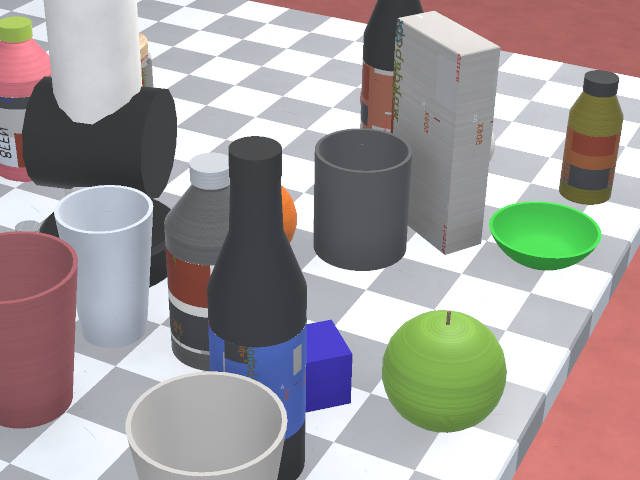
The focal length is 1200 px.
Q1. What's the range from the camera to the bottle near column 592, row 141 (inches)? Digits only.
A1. 41.8

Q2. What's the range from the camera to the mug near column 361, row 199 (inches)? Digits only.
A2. 37.7

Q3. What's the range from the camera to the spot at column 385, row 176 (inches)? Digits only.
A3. 37.4

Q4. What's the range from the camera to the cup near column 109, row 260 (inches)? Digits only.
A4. 33.4

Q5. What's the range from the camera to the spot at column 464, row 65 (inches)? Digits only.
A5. 36.5

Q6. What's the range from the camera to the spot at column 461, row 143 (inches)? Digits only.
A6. 38.0

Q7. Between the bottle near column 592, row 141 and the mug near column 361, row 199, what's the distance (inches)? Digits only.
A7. 9.4

